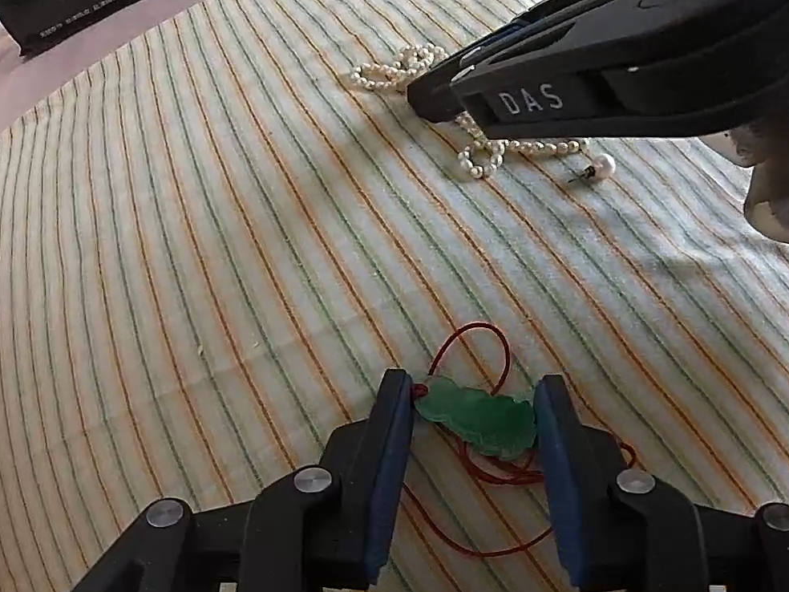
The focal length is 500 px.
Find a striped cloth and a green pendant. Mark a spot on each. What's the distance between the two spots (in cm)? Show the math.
Striped cloth: pixel (192, 261), depth ~ 14.1 cm
Green pendant: pixel (495, 423), depth ~ 11.8 cm
Gap in the image plane ~ 10.3 cm
Depth gap = 14.1 - 11.8 = 2.3 cm
Total distance = sqrt(gap in the image plane**2 + depth gap**2) = sqrt(10.3**2 + 2.3**2) = 10.6 cm
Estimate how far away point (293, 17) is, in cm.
22.0
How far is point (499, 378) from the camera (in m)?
0.128
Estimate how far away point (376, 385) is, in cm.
12.5
